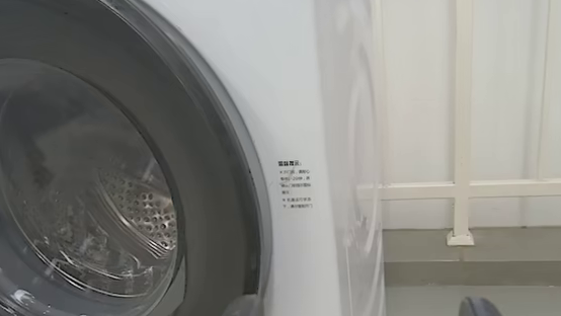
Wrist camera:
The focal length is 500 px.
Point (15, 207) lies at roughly 612 millimeters from the camera.
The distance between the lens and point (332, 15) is 455 millimeters.
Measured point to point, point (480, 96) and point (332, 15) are 859 millimeters apart.
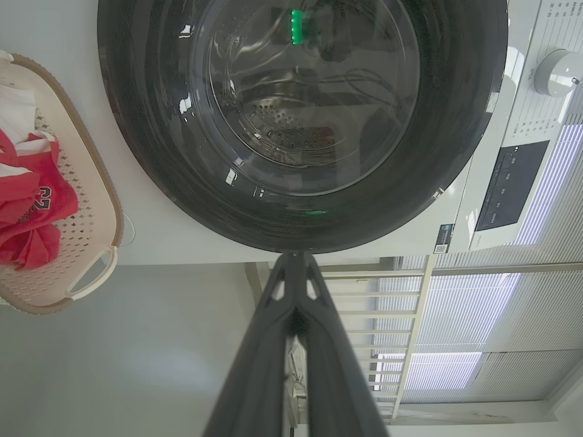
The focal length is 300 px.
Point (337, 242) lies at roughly 447 millimeters from the camera.
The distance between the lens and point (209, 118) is 423 millimeters.
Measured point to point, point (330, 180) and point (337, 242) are 93 millimeters apart.
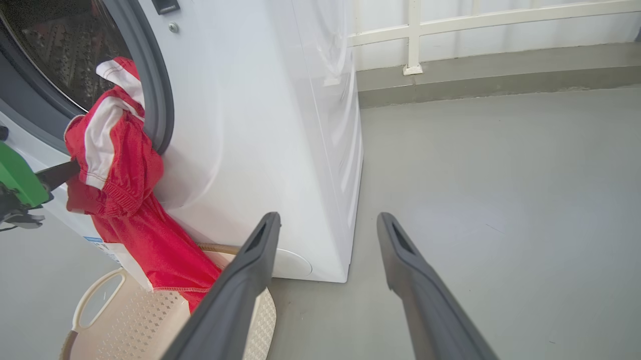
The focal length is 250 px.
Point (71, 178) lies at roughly 263 millimeters from the camera.
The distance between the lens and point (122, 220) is 316 millimeters.
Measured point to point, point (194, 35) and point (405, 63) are 898 millimeters apart.
